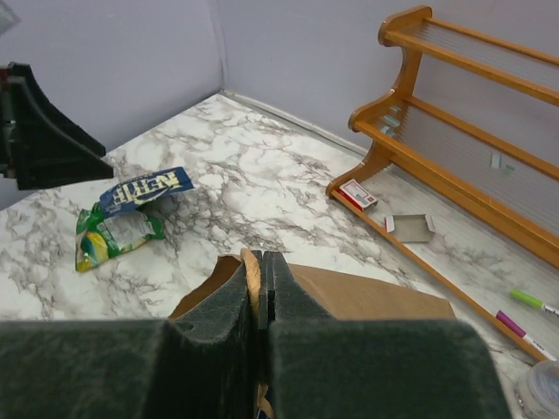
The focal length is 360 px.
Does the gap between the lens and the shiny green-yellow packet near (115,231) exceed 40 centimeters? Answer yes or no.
yes
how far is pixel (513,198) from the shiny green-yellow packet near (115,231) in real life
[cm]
63 centimeters
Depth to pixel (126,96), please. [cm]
83 centimeters
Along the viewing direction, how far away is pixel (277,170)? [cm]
75 centimeters
